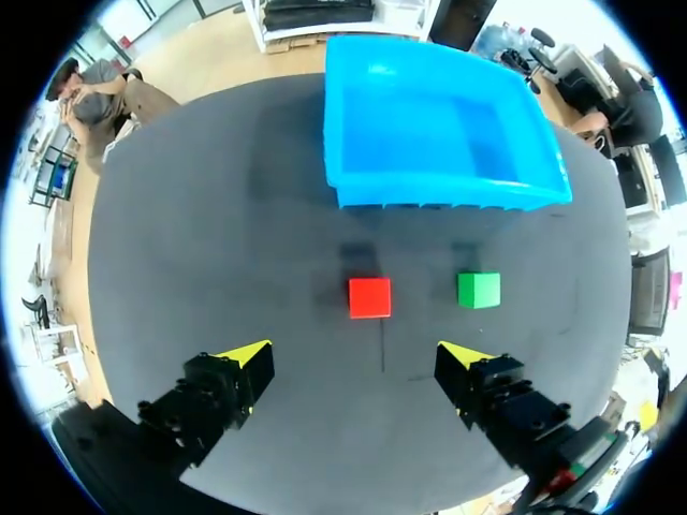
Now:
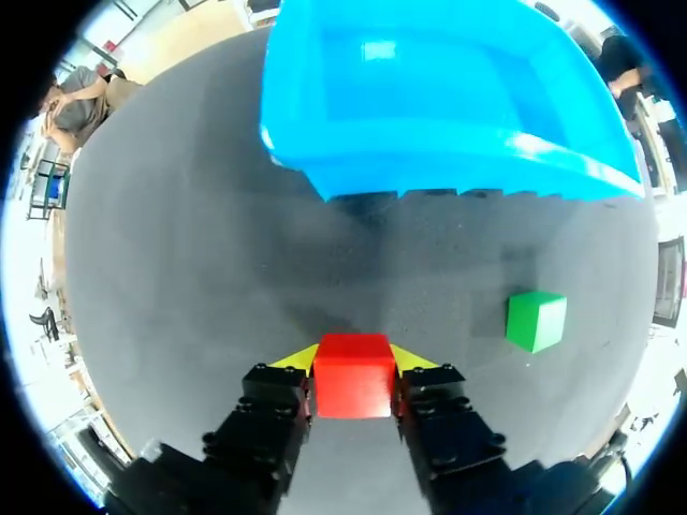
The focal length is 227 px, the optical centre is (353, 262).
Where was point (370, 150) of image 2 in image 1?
[370, 184]
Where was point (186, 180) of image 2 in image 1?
[240, 185]
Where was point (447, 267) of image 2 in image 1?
[412, 251]
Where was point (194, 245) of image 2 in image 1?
[246, 230]
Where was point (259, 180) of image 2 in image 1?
[297, 192]
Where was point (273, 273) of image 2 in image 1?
[303, 250]
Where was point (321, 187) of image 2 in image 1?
[341, 199]
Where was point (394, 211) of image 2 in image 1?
[380, 216]
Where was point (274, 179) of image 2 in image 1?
[307, 192]
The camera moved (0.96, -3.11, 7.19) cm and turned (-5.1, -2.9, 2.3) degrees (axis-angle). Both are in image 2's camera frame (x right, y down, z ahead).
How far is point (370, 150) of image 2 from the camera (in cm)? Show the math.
Match in image 1: (370, 184)
Lens distortion: too large to triangulate
Estimated depth ~ 4.4 cm
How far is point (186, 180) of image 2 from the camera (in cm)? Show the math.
Match in image 1: (240, 185)
Lens distortion: too large to triangulate
Estimated depth ~ 11.2 cm
